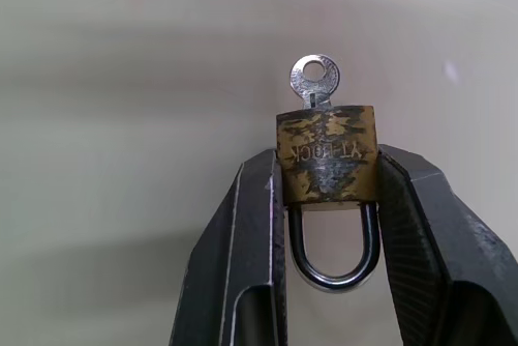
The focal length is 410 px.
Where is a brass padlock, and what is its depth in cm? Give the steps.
Position in the image: (328, 150)
Opposite edges: (326, 56), (329, 290)
Span in the image = √((329 - 326)² + (290 - 56)²) = 234 px
Actual span ≈ 5.5 cm
Depth = focal length · actual span / span in the image = 410 · 5.5 / 234 = 9.6 cm
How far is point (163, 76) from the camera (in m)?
0.111
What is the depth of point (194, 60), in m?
0.115
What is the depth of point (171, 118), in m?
0.108
